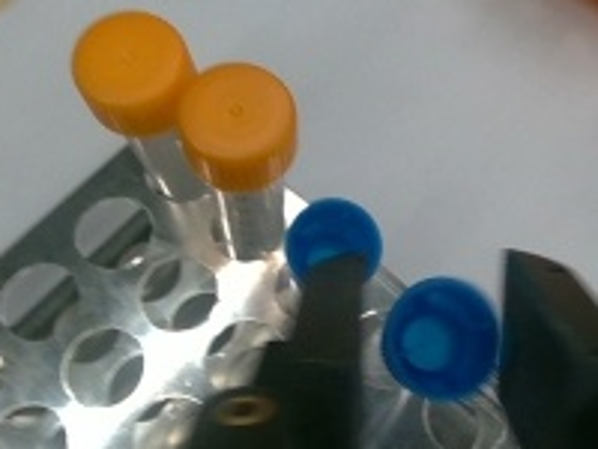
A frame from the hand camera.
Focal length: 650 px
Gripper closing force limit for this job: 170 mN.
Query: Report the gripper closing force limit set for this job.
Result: The gripper closing force limit is 170 mN.
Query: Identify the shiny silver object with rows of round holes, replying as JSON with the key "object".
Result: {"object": "metal test tube rack"}
Query: If I'm looking through this camera, how far away is the blue-capped tube near column 438, row 339? Give it in millimetres.
Result: 82 millimeters.
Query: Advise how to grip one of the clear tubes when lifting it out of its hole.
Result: Grip it gently around the cap and lift it straight up so it doesn't catch on the hole or knock its neighbours.
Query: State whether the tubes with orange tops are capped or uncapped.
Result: The tubes with orange tops are capped.
